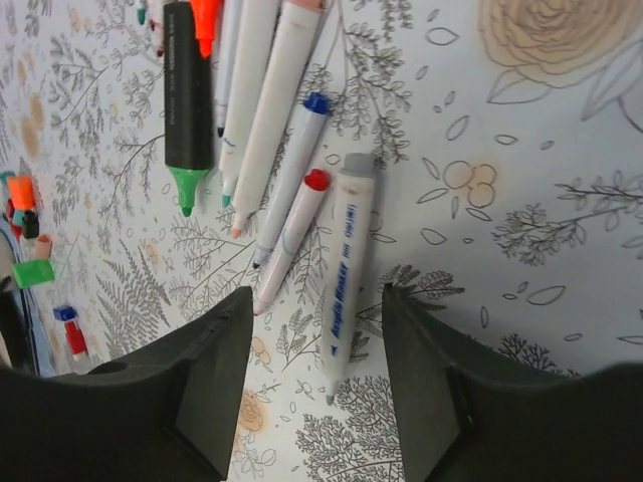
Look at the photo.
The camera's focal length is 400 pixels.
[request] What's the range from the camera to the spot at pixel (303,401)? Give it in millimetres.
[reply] 201 millimetres.
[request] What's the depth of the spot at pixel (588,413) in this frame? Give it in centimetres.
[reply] About 4.0 centimetres from the camera.
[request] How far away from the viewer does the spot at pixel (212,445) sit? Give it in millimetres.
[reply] The depth is 95 millimetres.
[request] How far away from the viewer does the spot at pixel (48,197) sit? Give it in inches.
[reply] Looks like 14.5 inches.
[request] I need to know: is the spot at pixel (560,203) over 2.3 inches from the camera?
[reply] Yes.
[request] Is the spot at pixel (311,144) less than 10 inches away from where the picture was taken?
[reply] Yes.
